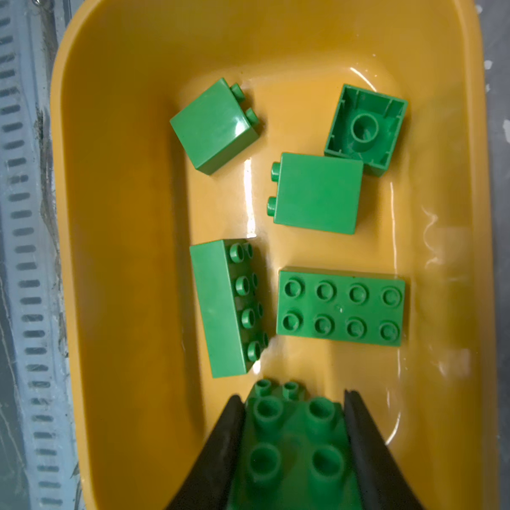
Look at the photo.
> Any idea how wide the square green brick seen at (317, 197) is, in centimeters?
3.7
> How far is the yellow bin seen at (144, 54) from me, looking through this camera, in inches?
5.4
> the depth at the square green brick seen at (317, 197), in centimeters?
13.3
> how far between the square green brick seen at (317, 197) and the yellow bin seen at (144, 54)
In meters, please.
0.106
